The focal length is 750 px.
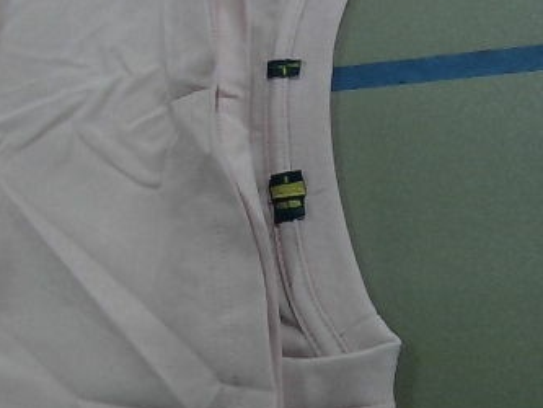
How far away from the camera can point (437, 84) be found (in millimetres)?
264

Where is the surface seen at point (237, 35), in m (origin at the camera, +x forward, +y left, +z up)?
(0.291, 0.013, 0.064)

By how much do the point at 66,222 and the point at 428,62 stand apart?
144mm

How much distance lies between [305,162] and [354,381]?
0.08 meters

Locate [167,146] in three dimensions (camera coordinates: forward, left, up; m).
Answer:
(0.282, 0.039, 0.021)

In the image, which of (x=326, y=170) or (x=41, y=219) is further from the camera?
(x=41, y=219)

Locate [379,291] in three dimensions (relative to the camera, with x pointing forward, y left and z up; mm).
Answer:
(242, -35, -28)

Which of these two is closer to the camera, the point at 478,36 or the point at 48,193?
the point at 478,36

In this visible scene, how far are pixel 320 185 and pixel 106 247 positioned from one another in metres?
0.08

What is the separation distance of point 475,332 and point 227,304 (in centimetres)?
8.0

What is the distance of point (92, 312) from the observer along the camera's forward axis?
0.26m

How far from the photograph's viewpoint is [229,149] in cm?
27.1

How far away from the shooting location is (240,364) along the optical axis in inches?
9.47

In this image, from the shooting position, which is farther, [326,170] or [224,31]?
[224,31]

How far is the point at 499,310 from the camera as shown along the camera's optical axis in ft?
0.75

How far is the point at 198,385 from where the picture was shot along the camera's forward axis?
243 mm

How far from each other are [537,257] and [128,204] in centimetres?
14.3

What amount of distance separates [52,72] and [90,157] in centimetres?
4.6

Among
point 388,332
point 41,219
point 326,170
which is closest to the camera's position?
point 388,332

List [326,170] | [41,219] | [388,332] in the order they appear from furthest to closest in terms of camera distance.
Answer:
[41,219] → [326,170] → [388,332]

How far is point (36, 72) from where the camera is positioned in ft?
1.03

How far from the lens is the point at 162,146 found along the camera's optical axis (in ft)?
0.93

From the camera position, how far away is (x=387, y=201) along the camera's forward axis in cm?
25.3
